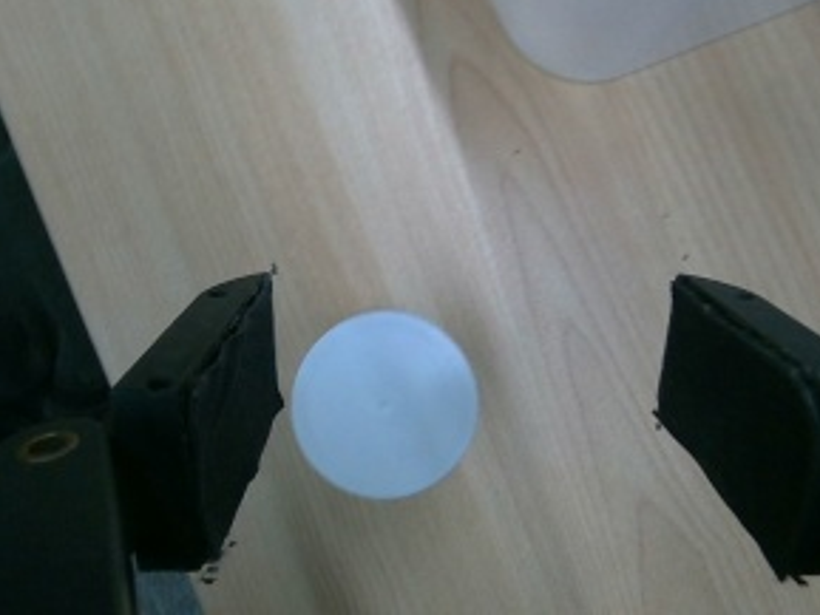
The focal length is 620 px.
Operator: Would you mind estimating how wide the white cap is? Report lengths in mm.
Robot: approximately 40 millimetres
